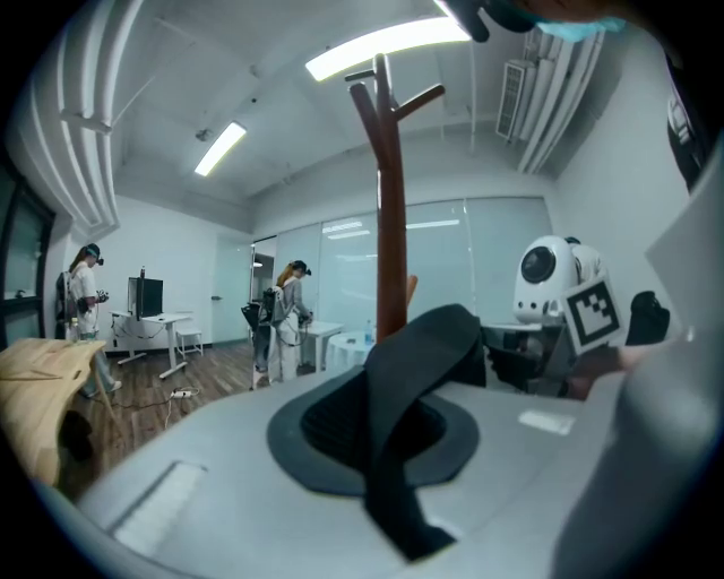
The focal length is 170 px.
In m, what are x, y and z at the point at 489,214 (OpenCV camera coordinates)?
(1.635, -0.928, 1.832)

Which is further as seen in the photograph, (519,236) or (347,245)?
(347,245)

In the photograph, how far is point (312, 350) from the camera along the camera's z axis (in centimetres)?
265.7

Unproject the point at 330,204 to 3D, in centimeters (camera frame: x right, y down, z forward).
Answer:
(-56.3, -141.6, 277.1)

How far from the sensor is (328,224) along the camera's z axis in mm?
2758

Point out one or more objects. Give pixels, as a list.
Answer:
- black fabric (399, 396)

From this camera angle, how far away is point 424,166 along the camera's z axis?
7.123 feet

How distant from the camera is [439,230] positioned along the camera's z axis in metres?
2.080

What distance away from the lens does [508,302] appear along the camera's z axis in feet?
5.550

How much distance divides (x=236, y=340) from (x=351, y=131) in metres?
4.602

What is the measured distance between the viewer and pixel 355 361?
139.6cm

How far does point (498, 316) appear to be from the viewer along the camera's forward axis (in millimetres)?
1730

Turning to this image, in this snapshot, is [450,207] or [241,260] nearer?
[450,207]

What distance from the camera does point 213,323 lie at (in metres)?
2.831

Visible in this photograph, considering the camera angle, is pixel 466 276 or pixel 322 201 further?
pixel 322 201

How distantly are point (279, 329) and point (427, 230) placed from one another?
2188 mm

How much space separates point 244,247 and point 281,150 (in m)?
2.354

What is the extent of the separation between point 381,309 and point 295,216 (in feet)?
11.493
